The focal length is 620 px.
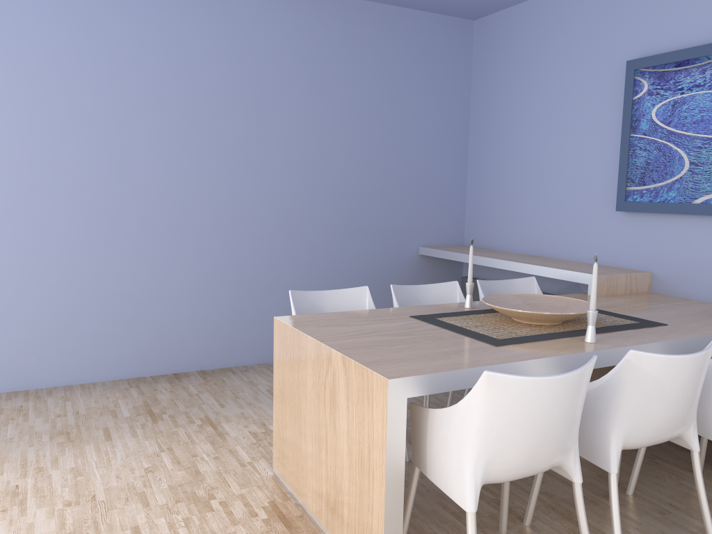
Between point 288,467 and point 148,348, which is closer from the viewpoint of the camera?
point 288,467

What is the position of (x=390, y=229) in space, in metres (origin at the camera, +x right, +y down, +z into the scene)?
(0.28, -0.30, 4.94)

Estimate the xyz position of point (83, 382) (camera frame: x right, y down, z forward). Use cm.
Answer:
(-177, 75, 400)

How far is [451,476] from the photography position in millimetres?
1844

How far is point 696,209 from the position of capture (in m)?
3.35

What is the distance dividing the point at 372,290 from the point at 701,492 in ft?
9.77

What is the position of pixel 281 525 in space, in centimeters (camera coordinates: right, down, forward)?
(-28, 99, 236)

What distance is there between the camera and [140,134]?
3987mm

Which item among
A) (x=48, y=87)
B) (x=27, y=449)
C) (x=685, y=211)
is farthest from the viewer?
(x=48, y=87)

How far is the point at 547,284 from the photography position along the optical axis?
444 centimetres

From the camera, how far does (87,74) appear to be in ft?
12.5

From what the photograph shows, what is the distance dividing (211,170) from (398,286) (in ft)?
5.58

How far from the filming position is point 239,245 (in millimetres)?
4377

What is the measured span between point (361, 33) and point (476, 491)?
3.73 meters

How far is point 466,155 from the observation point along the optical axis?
519 centimetres

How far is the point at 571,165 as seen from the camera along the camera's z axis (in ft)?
13.8

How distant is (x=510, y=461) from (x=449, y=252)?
3.00m

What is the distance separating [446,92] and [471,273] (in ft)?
8.12

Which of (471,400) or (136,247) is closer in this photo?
(471,400)

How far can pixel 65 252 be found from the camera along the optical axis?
387cm

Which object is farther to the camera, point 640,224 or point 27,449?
point 640,224

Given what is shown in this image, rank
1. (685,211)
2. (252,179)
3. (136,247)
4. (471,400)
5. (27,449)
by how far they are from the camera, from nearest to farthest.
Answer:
(471,400)
(27,449)
(685,211)
(136,247)
(252,179)

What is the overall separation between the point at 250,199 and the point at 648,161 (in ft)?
8.46
